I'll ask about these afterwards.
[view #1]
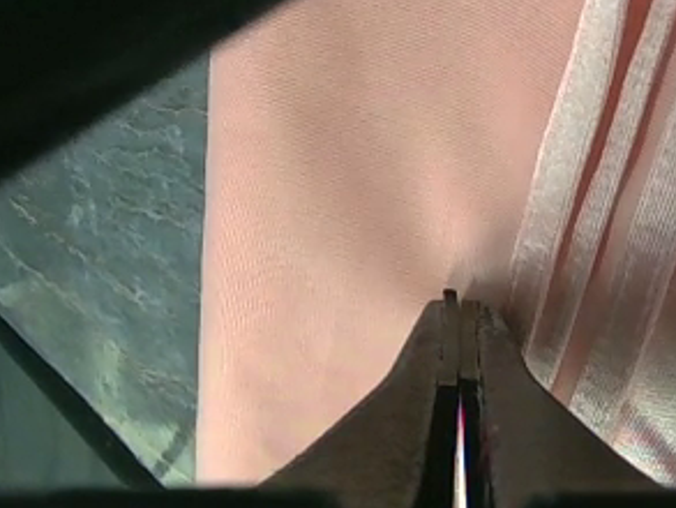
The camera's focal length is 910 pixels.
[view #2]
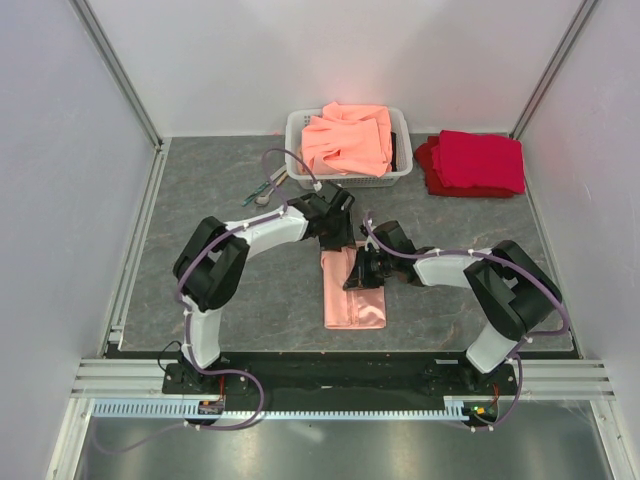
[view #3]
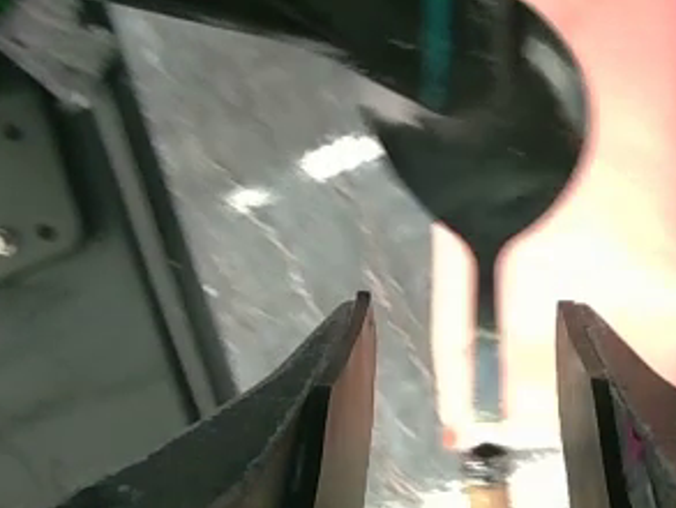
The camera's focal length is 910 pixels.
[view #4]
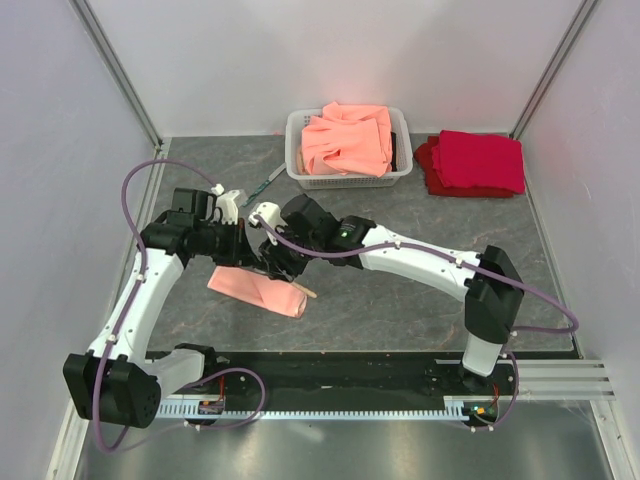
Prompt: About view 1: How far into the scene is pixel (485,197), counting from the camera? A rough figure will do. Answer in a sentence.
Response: The range from the camera to pixel (485,197) is 139 millimetres.

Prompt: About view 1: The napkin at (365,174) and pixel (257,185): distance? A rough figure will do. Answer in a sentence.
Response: In the real scene, the napkin at (365,174) and pixel (257,185) are separated by 32 millimetres, point to point.

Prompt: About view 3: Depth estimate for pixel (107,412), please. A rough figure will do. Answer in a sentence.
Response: Pixel (107,412) lies at roughly 365 millimetres from the camera.

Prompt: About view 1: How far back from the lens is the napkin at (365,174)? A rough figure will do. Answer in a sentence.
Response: Looking through the camera, the napkin at (365,174) is about 159 millimetres away.

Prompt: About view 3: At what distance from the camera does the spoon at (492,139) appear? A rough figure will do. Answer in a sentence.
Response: Measured from the camera, the spoon at (492,139) is 140 millimetres away.

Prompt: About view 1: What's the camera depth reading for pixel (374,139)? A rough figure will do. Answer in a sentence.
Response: Relative to the camera, pixel (374,139) sits at a depth of 154 millimetres.

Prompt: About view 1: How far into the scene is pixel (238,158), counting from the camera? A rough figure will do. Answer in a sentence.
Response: Pixel (238,158) is at a depth of 184 millimetres.

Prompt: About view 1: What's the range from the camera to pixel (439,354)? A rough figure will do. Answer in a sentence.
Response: From where the picture was taken, pixel (439,354) is about 118 millimetres away.

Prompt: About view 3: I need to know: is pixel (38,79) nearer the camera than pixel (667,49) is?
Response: no

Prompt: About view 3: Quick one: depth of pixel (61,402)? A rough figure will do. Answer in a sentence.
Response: The estimated depth of pixel (61,402) from the camera is 371 millimetres.

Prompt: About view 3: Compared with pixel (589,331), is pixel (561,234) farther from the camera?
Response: yes

